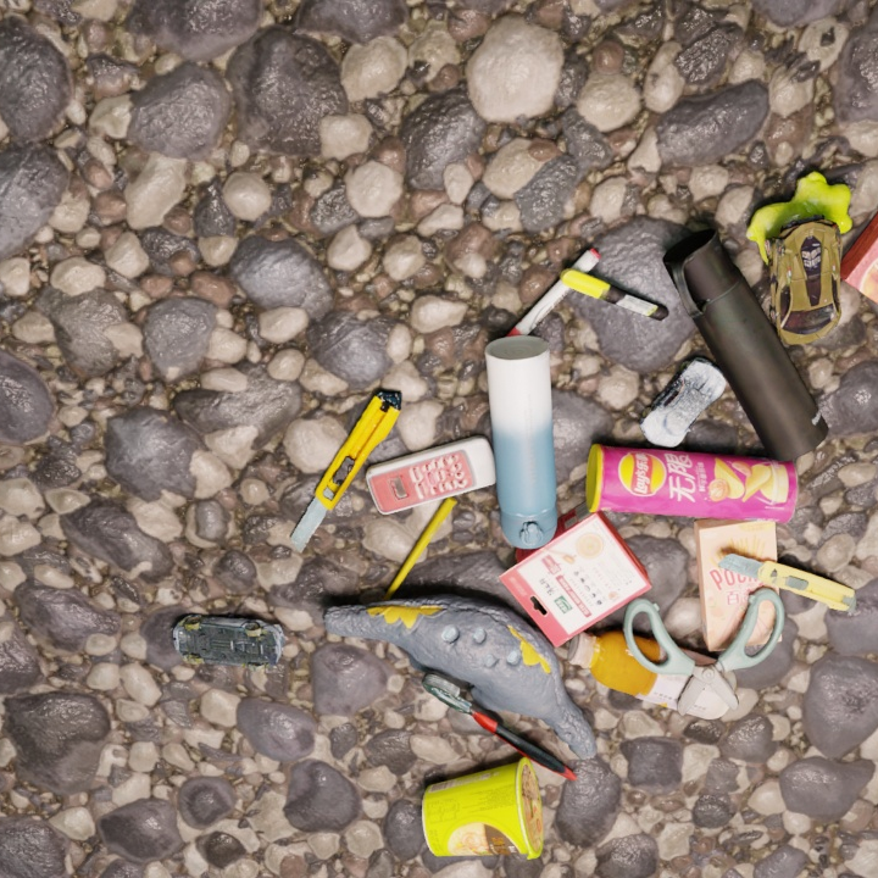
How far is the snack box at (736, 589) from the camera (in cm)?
124.2
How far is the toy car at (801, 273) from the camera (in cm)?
109.3
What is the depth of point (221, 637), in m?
1.212
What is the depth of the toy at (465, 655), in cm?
122.4
